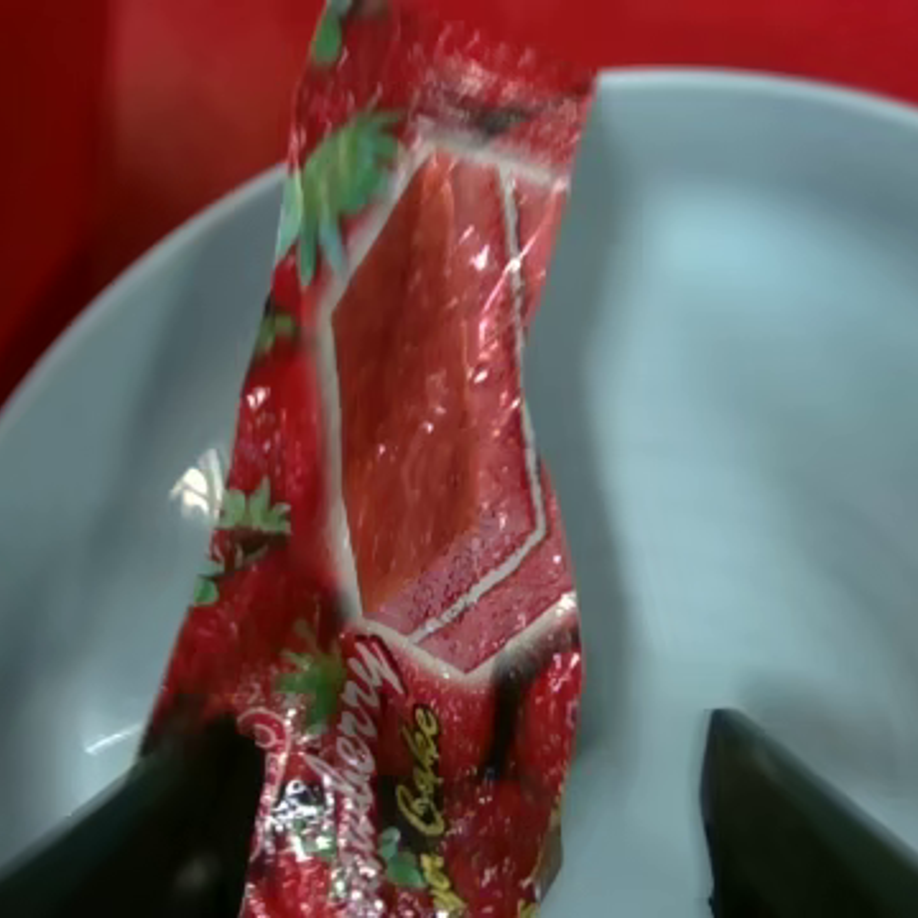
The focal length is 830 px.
gripper tip distance to the red serving tray at column 108, row 100 = 0.101 m
hand lateral shift for the red wrapper at column 381, row 638 = left: 0.010 m
hand-cam up/down offset from the gripper's centerline to the red wrapper at column 381, row 638 = up: 0.014 m
